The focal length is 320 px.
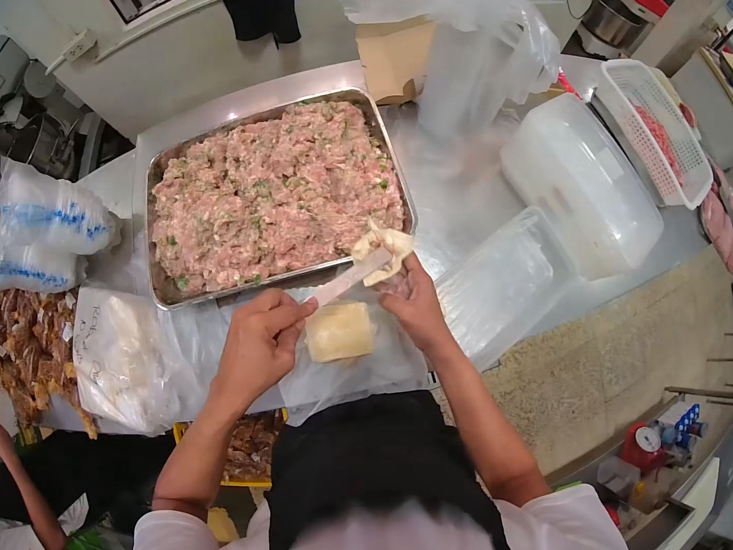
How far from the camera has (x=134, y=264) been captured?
535 millimetres

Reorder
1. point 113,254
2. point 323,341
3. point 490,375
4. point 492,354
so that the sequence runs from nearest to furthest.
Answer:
point 323,341 < point 492,354 < point 113,254 < point 490,375

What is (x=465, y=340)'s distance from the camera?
1.764ft

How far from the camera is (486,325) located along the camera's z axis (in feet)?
1.790

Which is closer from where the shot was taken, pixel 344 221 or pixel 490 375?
pixel 344 221

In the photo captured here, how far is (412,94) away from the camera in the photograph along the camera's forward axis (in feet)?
1.924

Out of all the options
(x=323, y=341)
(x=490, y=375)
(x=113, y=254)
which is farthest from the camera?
(x=490, y=375)

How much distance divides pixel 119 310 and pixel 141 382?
0.137m

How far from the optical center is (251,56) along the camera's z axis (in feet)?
3.634

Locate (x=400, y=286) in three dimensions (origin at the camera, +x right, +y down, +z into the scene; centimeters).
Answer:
(4.5, 1.6, 43.1)

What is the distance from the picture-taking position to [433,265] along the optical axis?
1.841 ft

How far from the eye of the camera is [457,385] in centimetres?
36.5

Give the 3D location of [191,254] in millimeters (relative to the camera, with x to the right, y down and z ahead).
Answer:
(-294, -33, 478)

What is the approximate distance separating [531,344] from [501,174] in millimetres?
1147

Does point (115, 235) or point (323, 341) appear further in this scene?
point (115, 235)

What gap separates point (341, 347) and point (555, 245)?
0.440 meters

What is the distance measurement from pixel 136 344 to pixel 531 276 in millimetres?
738

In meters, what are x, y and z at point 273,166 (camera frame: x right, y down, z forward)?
(-0.158, -0.185, 0.507)

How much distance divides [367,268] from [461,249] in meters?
0.281

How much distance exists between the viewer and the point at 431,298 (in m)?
0.384

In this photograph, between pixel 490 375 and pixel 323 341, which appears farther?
pixel 490 375

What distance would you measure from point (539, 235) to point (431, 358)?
36.2cm

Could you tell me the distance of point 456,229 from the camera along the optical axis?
1.955 ft
